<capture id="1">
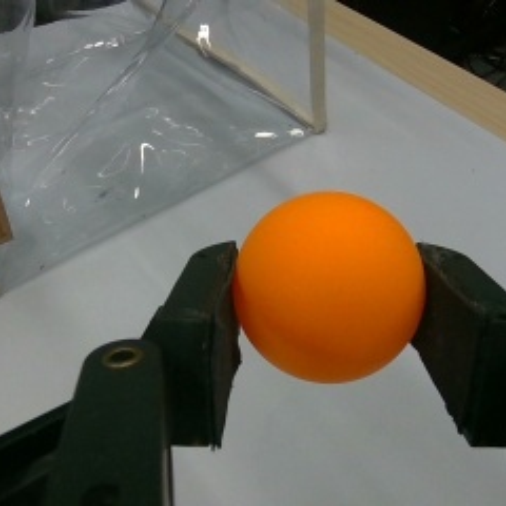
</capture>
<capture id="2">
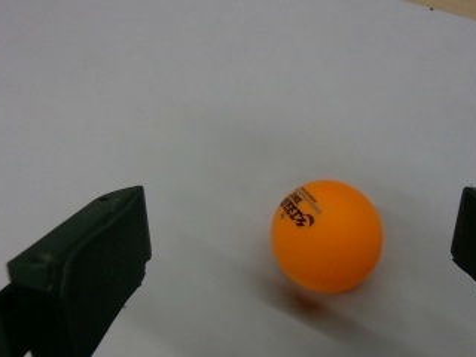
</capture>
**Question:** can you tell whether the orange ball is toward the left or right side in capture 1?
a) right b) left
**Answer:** a

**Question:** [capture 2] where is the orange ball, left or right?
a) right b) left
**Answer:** a

